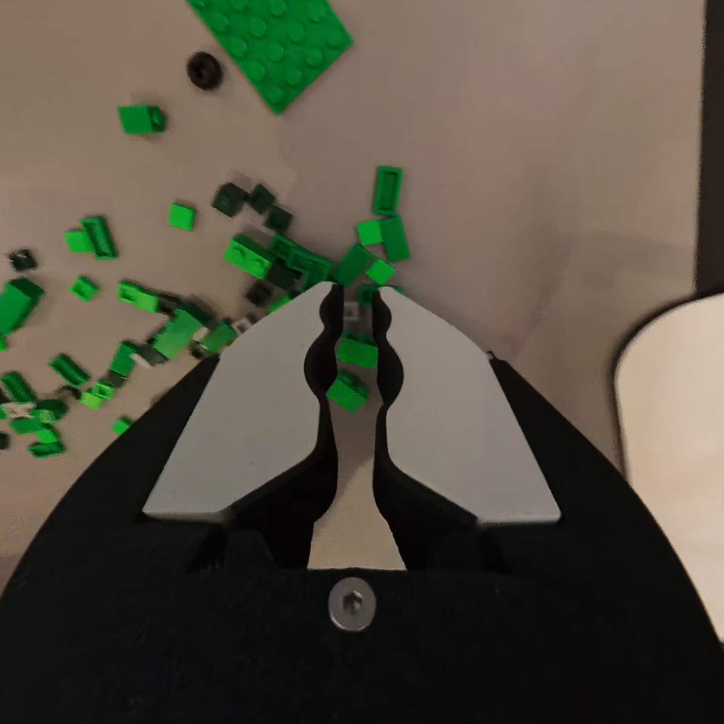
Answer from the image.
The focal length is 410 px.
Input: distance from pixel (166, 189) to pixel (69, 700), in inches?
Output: 5.6 in or so.
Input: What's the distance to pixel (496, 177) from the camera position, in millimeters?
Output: The camera is 134 mm from pixel (496, 177).
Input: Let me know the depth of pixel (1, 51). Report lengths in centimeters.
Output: 12.0 cm.
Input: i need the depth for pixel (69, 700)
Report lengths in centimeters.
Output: 4.5 cm or so.
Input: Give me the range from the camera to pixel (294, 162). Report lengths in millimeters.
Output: It's about 135 mm away.
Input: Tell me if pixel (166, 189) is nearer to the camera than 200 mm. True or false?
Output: True.
